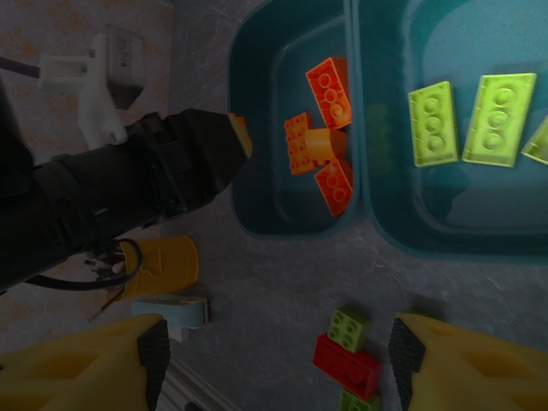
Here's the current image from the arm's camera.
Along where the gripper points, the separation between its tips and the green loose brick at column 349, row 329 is 0.163 metres.
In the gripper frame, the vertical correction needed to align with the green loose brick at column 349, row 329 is 0.174 metres down.
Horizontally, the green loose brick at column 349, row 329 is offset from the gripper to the right.
